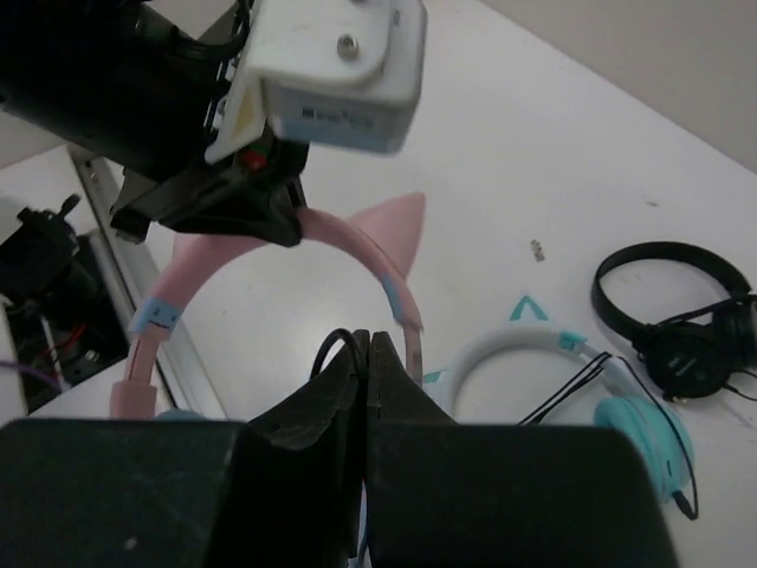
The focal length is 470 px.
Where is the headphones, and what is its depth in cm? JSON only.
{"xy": [690, 357], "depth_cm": 41.5}
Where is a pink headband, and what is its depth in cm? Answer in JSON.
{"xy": [380, 237], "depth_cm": 24.8}
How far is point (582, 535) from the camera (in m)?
0.028
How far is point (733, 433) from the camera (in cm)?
42.2
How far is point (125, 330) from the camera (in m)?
0.512
